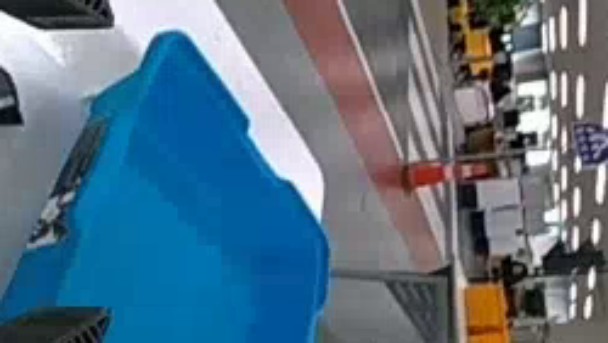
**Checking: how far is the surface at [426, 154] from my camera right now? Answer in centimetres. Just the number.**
661

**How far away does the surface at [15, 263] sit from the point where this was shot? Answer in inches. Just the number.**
12

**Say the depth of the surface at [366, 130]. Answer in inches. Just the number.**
164

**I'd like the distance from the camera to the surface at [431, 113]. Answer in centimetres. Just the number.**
737

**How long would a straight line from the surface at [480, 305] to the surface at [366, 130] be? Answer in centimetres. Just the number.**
212

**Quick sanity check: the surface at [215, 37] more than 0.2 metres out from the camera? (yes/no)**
yes

